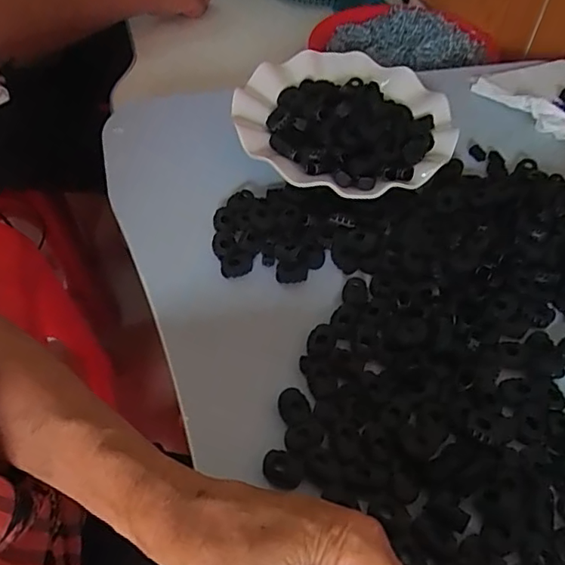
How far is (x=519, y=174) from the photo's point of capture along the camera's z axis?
1.402 ft

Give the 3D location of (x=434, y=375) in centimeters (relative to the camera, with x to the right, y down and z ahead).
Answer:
(9.0, 5.5, 31.8)

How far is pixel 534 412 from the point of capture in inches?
11.98

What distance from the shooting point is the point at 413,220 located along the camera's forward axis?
15.65 inches

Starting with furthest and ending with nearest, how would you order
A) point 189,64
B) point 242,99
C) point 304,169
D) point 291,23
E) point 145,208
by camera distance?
1. point 291,23
2. point 189,64
3. point 145,208
4. point 242,99
5. point 304,169

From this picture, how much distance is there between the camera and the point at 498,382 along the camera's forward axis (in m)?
0.32

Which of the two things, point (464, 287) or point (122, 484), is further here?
point (464, 287)

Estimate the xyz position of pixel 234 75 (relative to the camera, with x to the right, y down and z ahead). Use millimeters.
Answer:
(-58, -251, 648)

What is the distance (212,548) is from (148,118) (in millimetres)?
420

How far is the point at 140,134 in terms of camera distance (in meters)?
0.53

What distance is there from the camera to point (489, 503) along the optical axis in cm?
27.1

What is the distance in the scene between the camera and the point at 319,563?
196 millimetres

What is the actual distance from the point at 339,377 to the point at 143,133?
33.8 cm

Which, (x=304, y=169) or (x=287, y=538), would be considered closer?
(x=287, y=538)

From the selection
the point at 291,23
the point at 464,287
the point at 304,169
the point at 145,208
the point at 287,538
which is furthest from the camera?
the point at 291,23

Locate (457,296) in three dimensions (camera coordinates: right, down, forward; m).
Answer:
(0.112, 0.009, 0.346)

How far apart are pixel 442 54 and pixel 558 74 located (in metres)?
0.14

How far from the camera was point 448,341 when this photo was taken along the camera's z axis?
0.33 meters

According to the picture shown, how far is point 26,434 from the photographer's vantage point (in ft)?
0.88

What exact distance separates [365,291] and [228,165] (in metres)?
0.20

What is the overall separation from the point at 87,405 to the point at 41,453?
0.03 metres

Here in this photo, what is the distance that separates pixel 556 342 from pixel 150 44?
622 millimetres

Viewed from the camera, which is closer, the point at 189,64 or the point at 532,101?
the point at 532,101
